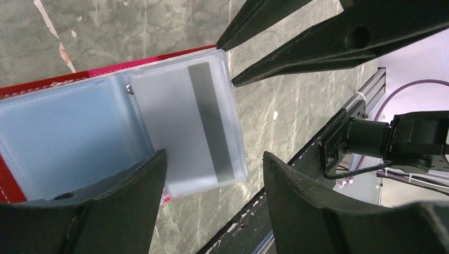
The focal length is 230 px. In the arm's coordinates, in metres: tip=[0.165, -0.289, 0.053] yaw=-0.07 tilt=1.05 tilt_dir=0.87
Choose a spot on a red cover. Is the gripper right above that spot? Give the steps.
Red cover: at (11, 196)
Going straight down, the gripper lands at: (214, 155)
Error right in the picture: about -0.097 m
Error up in the picture: about -0.013 m
Picture right, in the arm's axes = (cos(yaw), sin(yaw)) = (cos(-0.07), sin(-0.07)) = (0.998, -0.070)
Picture up, in the arm's axes = (-sin(yaw), cos(yaw)) = (0.070, 0.998)
Move = error right * picture right + error up * picture up = -0.097 * (0.998, -0.070) + (-0.013) * (0.070, 0.998) = (-0.098, -0.006) m
Goal = tip + move = (0.165, -0.289) + (-0.098, -0.006) = (0.067, -0.295) m
Length of the move = sqrt((-0.098)^2 + (-0.006)^2) = 0.098 m
Lined up (within 0.02 m)? 0.098 >= 0.02, so no
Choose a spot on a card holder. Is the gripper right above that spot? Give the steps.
Card holder: at (83, 127)
Going straight down, the gripper lands at: (214, 155)
Error right in the picture: about -0.066 m
Error up in the picture: about 0.019 m
Picture right, in the arm's axes = (cos(yaw), sin(yaw)) = (cos(-0.07), sin(-0.07)) = (0.998, -0.070)
Picture up, in the arm's axes = (-sin(yaw), cos(yaw)) = (0.070, 0.998)
Move = error right * picture right + error up * picture up = -0.066 * (0.998, -0.070) + 0.019 * (0.070, 0.998) = (-0.065, 0.024) m
Goal = tip + move = (0.165, -0.289) + (-0.065, 0.024) = (0.100, -0.265) m
Length of the move = sqrt((-0.065)^2 + 0.024^2) = 0.069 m
Lined up (within 0.02 m)? 0.069 >= 0.02, so no
